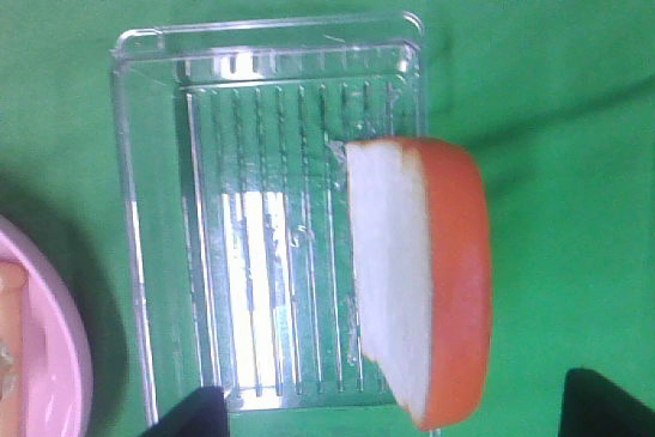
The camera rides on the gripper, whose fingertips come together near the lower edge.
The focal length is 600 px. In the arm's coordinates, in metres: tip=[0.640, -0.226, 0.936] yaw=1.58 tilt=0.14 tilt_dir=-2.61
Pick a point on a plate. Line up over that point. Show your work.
Plate: pixel (56, 376)
Where the gripper would land: (395, 292)
Error right in the picture ≈ -0.181 m
Error up in the picture ≈ -0.077 m
Picture right, in the arm's axes = (cos(yaw), sin(yaw)) = (cos(1.58), sin(1.58)) = (-0.009, 1.000)
Picture up, in the arm's axes = (-sin(yaw), cos(yaw)) = (-1.000, -0.009)
Move = error right × picture right + error up × picture up = -0.181 × (-0.009, 1.000) + (-0.077) × (-1.000, -0.009) = (0.079, -0.180) m
Target = tip + move = (0.640, -0.226) + (0.079, -0.180) = (0.719, -0.406) m
Distance to move = √(0.079² + (-0.180)²) = 0.197 m
Lined up to begin with (within 0.02 m)? 0.197 ≥ 0.02, so no
